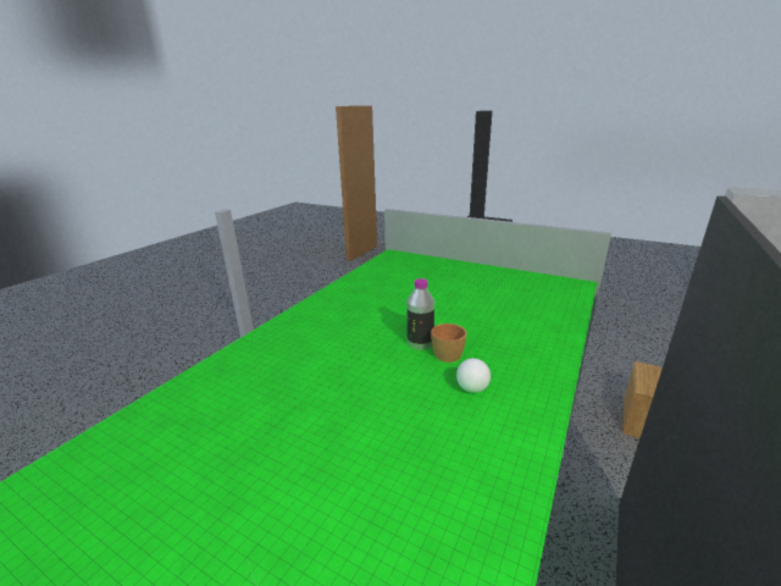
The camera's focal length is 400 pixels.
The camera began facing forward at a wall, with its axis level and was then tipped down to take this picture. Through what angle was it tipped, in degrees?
Approx. 25 degrees.
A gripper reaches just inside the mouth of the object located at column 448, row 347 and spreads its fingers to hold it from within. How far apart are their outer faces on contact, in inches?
Approx. 2.8 inches.
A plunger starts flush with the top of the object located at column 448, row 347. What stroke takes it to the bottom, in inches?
Approx. 2.3 inches.
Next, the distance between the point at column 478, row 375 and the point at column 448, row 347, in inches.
Approx. 4.8 inches.
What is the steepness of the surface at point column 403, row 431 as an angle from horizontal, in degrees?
Approx. 0 degrees.
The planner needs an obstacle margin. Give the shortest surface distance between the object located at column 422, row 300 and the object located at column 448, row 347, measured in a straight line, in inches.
Approx. 0.4 inches.
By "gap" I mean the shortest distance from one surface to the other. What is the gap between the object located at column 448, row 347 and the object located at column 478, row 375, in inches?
Approx. 2.3 inches.
